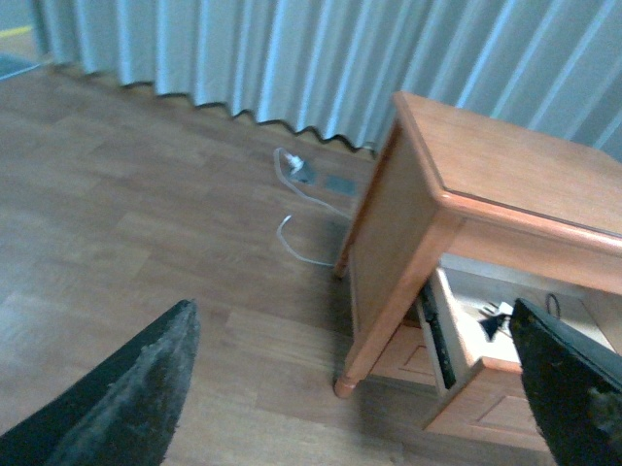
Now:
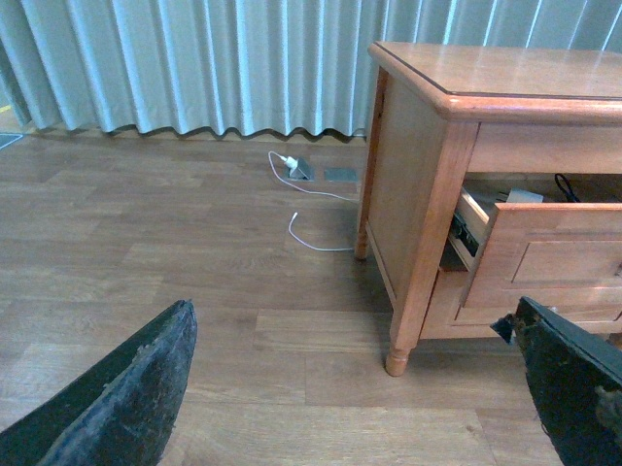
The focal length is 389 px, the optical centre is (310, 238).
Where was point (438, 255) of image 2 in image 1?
[403, 313]
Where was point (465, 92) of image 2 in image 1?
[457, 191]
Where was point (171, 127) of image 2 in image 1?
[188, 95]
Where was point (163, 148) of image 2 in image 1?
[176, 114]
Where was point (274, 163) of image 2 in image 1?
[280, 159]
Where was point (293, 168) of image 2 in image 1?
[296, 168]
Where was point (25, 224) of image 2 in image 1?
[26, 166]
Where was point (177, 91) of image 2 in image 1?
[202, 63]
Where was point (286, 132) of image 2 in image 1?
[297, 129]
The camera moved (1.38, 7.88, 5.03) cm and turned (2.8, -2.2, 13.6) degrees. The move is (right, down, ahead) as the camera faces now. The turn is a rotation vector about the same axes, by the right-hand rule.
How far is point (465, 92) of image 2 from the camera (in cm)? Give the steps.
Same point in image 1: (457, 191)
Lens distortion: small
Corrected for the turn = (457, 191) rotated by (-2.8, 2.2, -13.6) degrees = (460, 174)
Shift in y = 174 - 92 = 82 px
Pixels from centre = 174 - 238 = -64 px
Depth = (focal length * move down - pixels from centre * move ahead) / shift = (389 * 7.88 - (-64) * 5.03) / 82 = (3065.32 - (-321.92)) / 82 = 3387.24 / 82 = 41.3 cm
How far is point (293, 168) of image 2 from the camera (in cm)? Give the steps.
Same point in image 1: (296, 168)
Lens distortion: small
Corrected for the turn = (296, 168) rotated by (-2.8, 2.2, -13.6) degrees = (297, 191)
Shift in y = 191 - 168 = 23 px
Pixels from centre = 191 - 238 = -47 px
Depth = (focal length * move down - pixels from centre * move ahead) / shift = (389 * 7.88 - (-47) * 5.03) / 23 = (3065.32 - (-236.41)) / 23 = 3301.73 / 23 = 143.6 cm
